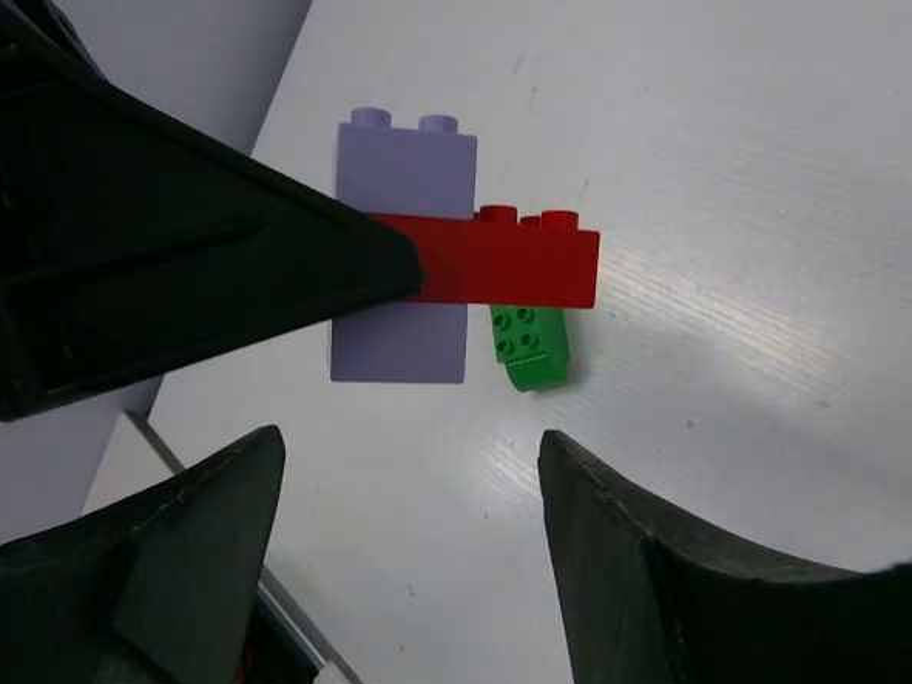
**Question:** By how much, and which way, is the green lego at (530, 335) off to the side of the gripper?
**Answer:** It comes to 0.061 m to the right.

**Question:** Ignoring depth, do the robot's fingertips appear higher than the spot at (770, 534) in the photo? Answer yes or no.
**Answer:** Yes.

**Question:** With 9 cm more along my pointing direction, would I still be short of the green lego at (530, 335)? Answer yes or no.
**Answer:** yes

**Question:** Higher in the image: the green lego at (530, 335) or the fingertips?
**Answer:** In the image, the green lego at (530, 335) appears higher than the fingertips.

